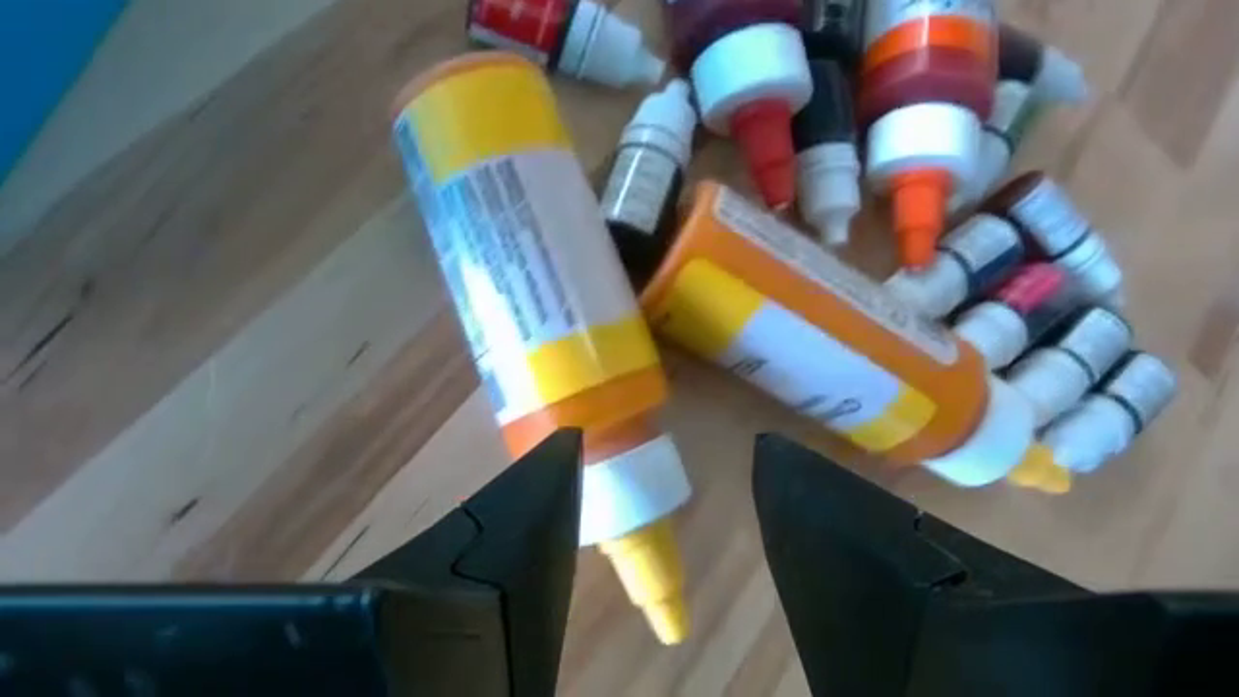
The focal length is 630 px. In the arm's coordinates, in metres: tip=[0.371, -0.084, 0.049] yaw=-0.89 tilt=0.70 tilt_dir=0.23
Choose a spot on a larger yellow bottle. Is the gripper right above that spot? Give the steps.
Larger yellow bottle: pixel (523, 272)
Spot straight below the gripper: (656, 469)
Gap right in the picture: about -0.028 m
Gap up in the picture: about 0.035 m
Picture right, in the arm's axes = (cos(yaw), sin(yaw)) = (cos(-0.89), sin(-0.89)) = (0.629, -0.777)
Picture up, in the arm's axes = (-sin(yaw), cos(yaw)) = (0.777, 0.629)
Move = gap right * picture right + gap up * picture up = -0.028 * (0.629, -0.777) + 0.035 * (0.777, 0.629) = (0.010, 0.044) m
Goal = tip + move = (0.371, -0.084) + (0.010, 0.044) = (0.381, -0.040) m
Length of the move = sqrt(0.010^2 + 0.044^2) = 0.045 m
Lined up (within 0.02 m)? 0.045 >= 0.02, so no
